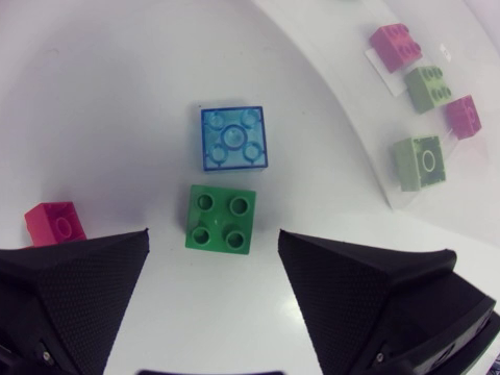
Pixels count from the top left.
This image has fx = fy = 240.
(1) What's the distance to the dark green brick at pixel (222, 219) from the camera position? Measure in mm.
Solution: 111 mm
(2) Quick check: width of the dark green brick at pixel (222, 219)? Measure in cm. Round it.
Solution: 3 cm
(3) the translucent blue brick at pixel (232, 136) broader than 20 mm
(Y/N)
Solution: Y
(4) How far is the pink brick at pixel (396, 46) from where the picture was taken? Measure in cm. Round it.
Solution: 11 cm
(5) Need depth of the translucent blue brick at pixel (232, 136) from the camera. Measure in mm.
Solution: 115 mm
